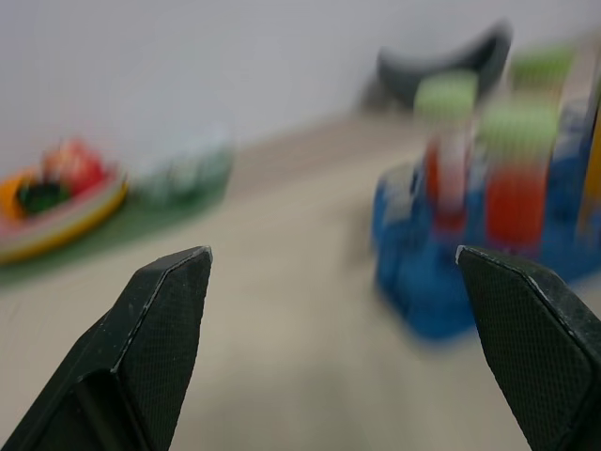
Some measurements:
Could you estimate how far point (183, 255) is from the camera (centimeters)?
Answer: The depth is 8.9 centimetres.
Guess how far point (173, 429) is from the lens. Give it in centimeters.
Answer: 7.3 centimetres.
Depth reading at point (507, 281) (centimeters)?
Answer: It's 7.8 centimetres away.
Point (355, 256) or point (409, 266), which one's closer?
Answer: It looks like point (409, 266) is nearer.
depth of point (432, 347)
Give it in centimeters.
Answer: 20.6 centimetres from the camera.
Point (579, 217) and point (507, 281): distance (centimeters)?
Answer: ~16.7 centimetres
What distance separates point (173, 429) from point (183, 255) (centimeters)?
Answer: Roughly 3.7 centimetres in a straight line.
Work out how far point (579, 217) is from the camera's viewpoint. Give it in centimeters.
Answer: Roughly 20.2 centimetres from the viewpoint.
